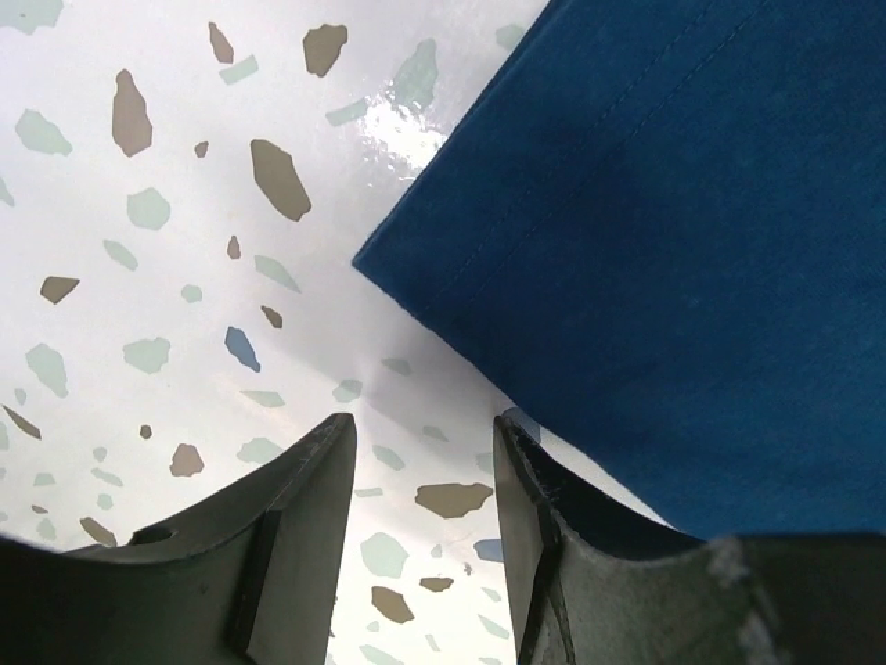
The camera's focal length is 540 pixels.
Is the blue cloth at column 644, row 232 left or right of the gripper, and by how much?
right by 5.1 cm
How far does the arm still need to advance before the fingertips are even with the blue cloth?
1.6 cm
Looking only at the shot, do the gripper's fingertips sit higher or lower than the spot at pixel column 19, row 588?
higher
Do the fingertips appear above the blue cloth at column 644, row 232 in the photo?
no
